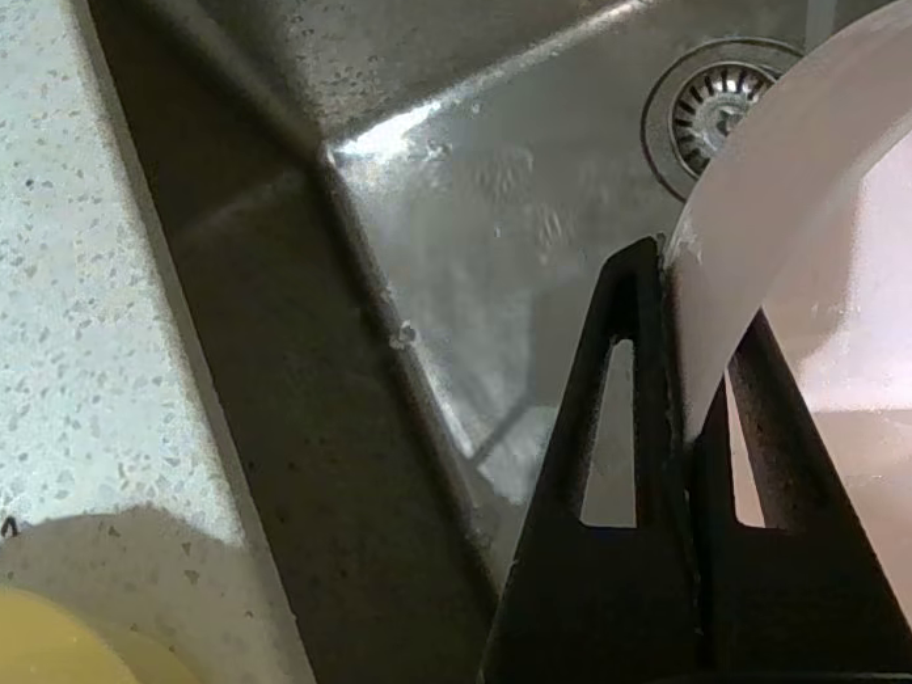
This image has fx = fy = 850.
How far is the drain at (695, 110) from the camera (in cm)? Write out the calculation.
Real size ≈ 10.2 cm
Endpoints: (652, 164), (752, 40)
Size in pixels = √((752 − 652)² + (164 − 40)²) = 159 px
Distance from the camera = focal length × real size ÷ size in pixels = 850 × 10.2 ÷ 159 = 54.5 cm
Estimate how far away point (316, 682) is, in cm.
23.4
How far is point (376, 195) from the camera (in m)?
0.519
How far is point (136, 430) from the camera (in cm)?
24.8
